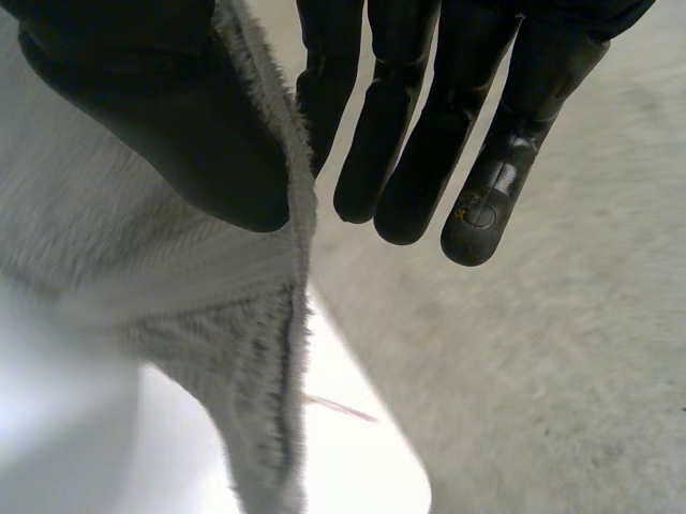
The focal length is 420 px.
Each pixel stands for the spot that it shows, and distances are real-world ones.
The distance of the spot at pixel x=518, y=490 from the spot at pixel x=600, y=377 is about 22.8 cm.
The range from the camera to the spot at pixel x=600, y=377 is 60.4 cm.
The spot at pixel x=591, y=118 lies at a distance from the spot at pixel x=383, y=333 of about 44.5 cm.
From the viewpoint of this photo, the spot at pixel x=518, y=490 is 66.5 cm away.
